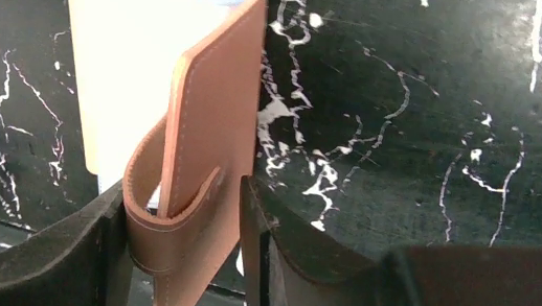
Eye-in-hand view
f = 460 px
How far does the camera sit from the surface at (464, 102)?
Approximately 16.1 cm.
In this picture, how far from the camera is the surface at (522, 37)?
14.6 cm or so.
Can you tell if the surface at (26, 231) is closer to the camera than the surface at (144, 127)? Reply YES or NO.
NO
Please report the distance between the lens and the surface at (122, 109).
It's 19.7 cm away.
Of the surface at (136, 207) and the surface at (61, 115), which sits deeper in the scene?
The farther one is the surface at (61, 115).
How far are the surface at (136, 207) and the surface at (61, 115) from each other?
Best guess: 12.3 cm.
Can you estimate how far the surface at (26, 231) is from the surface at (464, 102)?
I'd say 25.4 cm.
